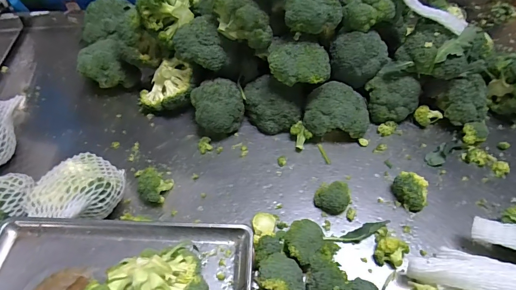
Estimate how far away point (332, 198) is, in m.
0.59
